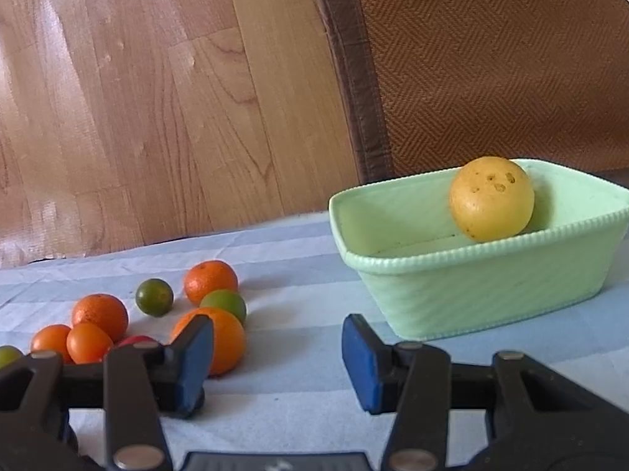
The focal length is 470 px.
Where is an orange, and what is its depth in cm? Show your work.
Pixel: (211, 275)
Endpoints: (184, 289), (234, 272)
Apparent span = sqrt((234 - 184)**2 + (289 - 272)**2) = 53 px
True span ~ 3.8 cm
Depth = focal length * true span / apparent span = 470 * 3.8 / 53 = 33.7 cm
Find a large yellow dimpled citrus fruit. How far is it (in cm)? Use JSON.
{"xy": [491, 196], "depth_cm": 28.7}
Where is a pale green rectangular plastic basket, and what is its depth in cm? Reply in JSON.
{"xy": [436, 283], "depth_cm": 20.0}
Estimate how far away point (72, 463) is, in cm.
5.1
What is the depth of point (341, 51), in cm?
44.2
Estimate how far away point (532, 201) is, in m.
0.286
